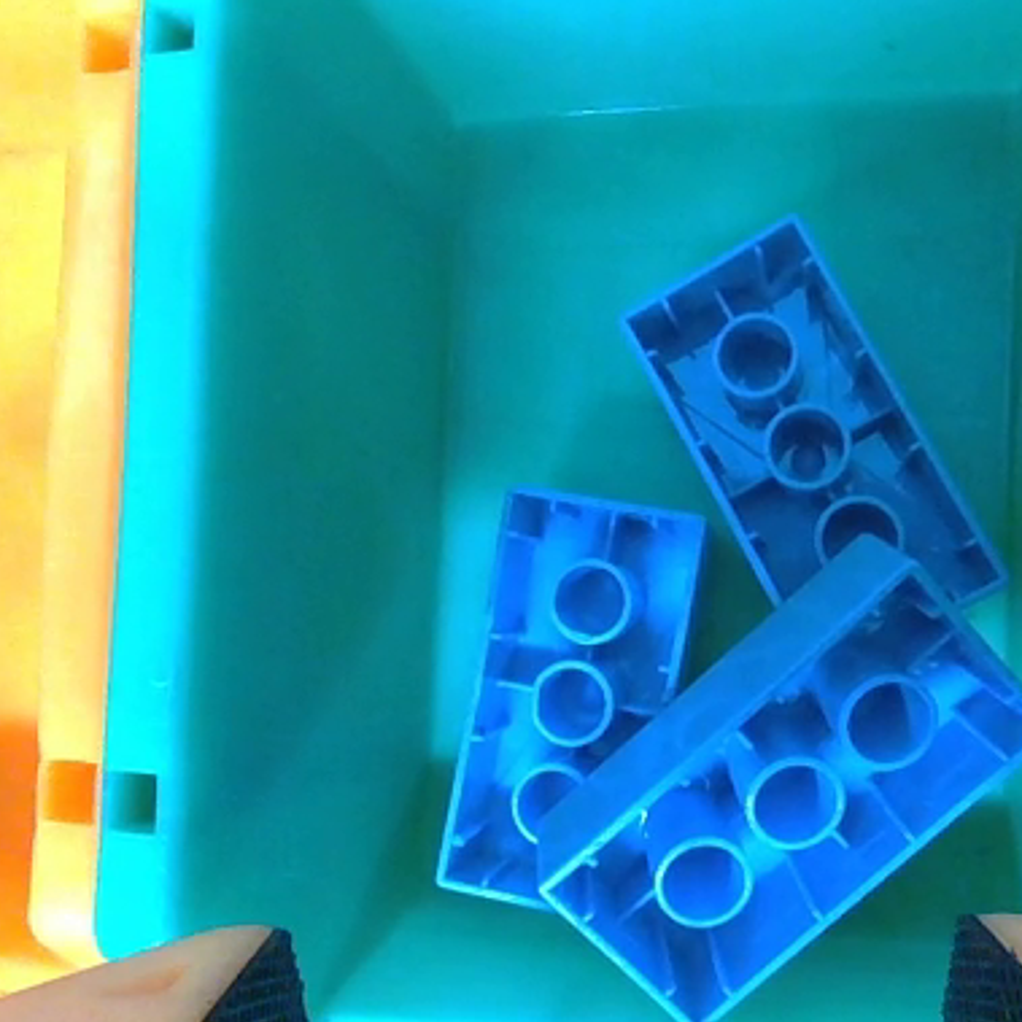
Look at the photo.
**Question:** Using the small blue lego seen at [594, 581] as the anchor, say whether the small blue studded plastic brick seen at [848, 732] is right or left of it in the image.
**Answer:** Right.

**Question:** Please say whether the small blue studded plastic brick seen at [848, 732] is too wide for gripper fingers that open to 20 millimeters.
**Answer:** Yes.

